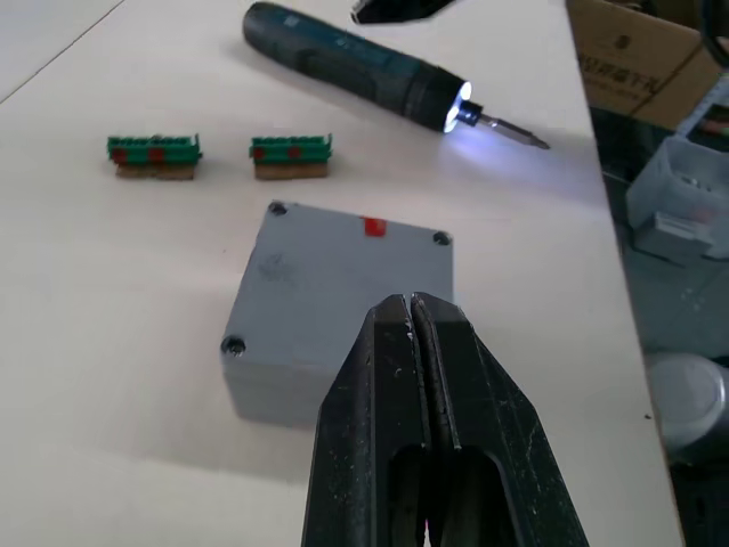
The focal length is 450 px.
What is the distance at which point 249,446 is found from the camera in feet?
0.593

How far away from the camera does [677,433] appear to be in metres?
0.340

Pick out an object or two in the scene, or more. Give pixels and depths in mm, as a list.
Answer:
- lid (342,284): 166 mm

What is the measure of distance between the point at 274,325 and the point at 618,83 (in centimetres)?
132.6

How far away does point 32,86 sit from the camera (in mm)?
290

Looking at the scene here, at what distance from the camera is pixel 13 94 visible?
0.283 m

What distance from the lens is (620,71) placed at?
1134mm

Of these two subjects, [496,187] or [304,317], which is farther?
[496,187]

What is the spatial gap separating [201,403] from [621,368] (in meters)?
0.205

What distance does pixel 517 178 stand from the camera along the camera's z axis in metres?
0.305

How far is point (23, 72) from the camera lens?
297 mm

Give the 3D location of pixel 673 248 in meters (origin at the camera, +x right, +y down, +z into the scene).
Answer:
(0.804, -0.064, 1.152)

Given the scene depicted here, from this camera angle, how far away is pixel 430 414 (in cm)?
6.5

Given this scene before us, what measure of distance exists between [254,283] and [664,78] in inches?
52.47

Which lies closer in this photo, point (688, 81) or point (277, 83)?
point (277, 83)

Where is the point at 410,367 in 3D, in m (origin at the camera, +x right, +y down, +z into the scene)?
(0.007, 0.014, 0.068)

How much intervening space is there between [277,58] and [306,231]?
206mm

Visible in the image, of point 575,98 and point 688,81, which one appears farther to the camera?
point 688,81
